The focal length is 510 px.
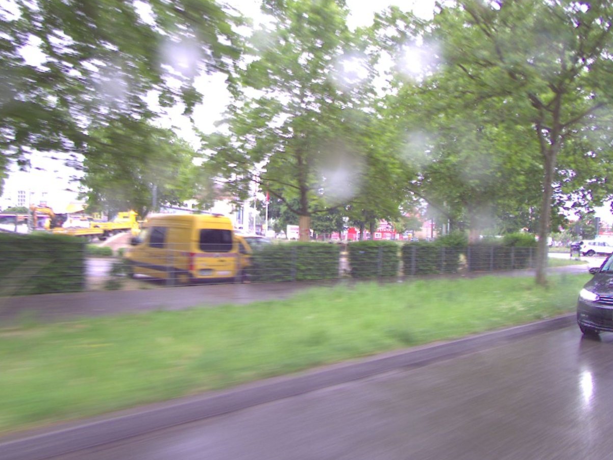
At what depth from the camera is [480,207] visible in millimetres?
32912

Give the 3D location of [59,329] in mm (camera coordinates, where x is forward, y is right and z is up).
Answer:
(7603, -3880, -1505)

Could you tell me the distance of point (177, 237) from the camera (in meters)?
17.1

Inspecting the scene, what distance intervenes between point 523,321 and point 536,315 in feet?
2.37

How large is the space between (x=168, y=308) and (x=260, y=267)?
292 inches

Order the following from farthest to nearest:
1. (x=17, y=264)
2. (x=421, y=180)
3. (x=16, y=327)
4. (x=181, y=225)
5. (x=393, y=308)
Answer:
(x=421, y=180) > (x=181, y=225) > (x=17, y=264) > (x=393, y=308) > (x=16, y=327)

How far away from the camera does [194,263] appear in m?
16.3

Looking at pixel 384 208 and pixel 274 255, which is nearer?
pixel 274 255

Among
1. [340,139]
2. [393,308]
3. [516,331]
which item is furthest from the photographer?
[340,139]

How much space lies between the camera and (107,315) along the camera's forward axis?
354 inches

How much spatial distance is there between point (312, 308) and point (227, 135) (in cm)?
1363

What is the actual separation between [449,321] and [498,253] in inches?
897

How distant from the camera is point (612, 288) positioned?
872 cm

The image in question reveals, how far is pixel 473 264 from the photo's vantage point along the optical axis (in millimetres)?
28793

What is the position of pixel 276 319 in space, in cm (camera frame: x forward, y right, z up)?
(876, -53, -149)

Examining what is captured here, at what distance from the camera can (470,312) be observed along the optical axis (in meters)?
9.14

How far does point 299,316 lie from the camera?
9.27m

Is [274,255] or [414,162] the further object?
[414,162]

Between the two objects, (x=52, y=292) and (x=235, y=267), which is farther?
(x=235, y=267)

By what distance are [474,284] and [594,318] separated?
703 centimetres

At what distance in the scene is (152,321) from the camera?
8280 millimetres

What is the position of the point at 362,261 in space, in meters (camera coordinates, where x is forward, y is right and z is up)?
(21.20, 2.24, -1.26)

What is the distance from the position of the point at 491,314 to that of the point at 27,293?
10337 mm
